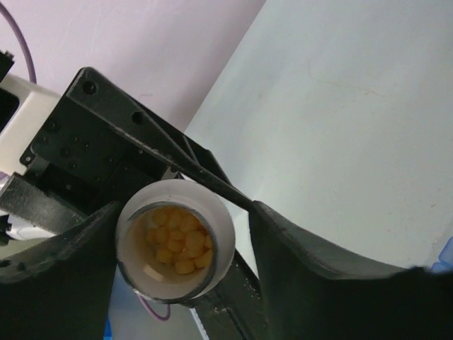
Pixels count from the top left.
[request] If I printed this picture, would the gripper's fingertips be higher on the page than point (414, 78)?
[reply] No.
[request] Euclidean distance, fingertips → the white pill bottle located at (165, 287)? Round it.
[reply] Something like 0.04 m.
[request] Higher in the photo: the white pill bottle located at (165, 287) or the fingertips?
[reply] In the photo, the fingertips appear higher than the white pill bottle located at (165, 287).
